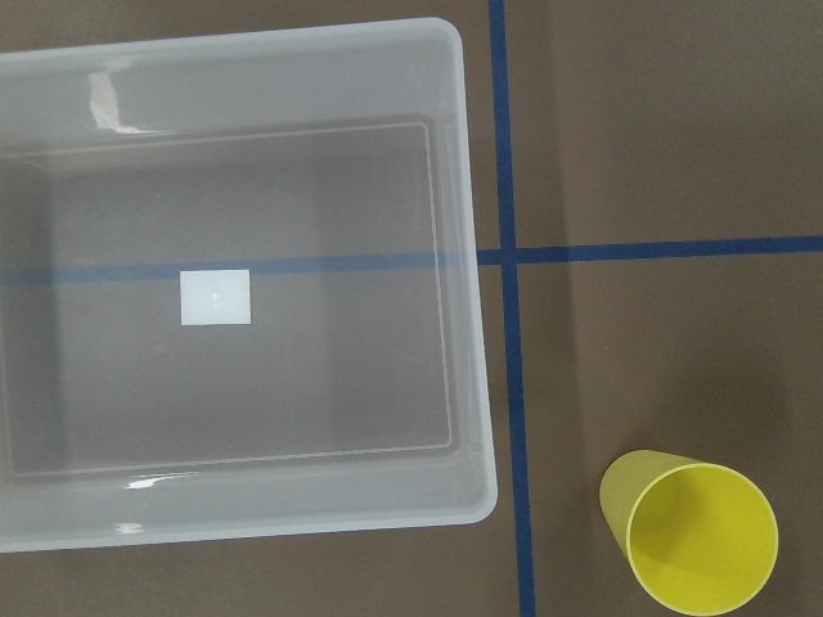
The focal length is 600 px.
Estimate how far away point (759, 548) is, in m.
0.322
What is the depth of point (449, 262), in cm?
40.5
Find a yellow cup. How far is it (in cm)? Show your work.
Location: (692, 523)
Endpoints: (628, 559), (758, 489)
Apparent span = sqrt((758 - 628)**2 + (559 - 489)**2) = 148 px
Real span ~ 9.0 cm
Depth = focal length * real span / apparent span = 600 * 9.0 / 148 = 36.5 cm
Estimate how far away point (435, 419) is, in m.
0.401
